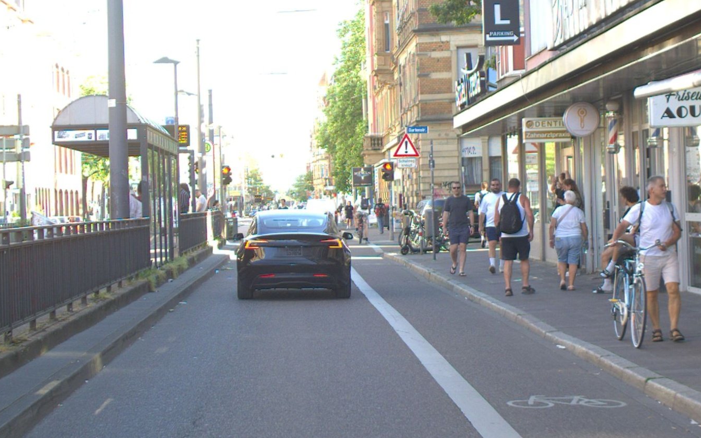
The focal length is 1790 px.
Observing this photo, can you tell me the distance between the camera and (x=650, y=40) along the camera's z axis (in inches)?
849

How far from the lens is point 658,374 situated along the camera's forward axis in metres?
14.8

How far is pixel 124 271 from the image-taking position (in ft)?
77.5

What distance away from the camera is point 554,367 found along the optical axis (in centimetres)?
1642

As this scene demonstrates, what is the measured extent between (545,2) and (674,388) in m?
21.5

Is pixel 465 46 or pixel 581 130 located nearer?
pixel 581 130

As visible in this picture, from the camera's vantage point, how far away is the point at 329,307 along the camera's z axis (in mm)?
26193

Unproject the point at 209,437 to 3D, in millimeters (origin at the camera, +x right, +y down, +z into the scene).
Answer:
(-927, 1428, 11797)

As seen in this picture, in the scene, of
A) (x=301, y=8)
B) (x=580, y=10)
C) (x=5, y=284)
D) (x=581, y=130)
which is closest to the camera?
(x=5, y=284)

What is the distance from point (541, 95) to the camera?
31.9 m

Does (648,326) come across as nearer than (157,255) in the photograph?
Yes

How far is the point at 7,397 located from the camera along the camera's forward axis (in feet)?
41.9

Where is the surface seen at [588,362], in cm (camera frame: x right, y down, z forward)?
(225, 135, 1706)

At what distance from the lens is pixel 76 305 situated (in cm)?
1864

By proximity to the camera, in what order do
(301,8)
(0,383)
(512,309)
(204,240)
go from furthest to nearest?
1. (301,8)
2. (204,240)
3. (512,309)
4. (0,383)

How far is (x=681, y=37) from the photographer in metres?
20.6

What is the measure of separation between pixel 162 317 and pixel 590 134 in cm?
1038

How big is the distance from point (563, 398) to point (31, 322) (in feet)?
15.5

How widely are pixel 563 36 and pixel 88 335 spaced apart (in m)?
16.2

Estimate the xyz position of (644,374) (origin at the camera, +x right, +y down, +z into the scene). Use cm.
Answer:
(247, 130, 1514)

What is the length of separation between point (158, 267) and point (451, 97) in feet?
151

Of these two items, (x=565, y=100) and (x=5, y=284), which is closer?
(x=5, y=284)

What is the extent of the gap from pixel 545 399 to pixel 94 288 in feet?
25.4
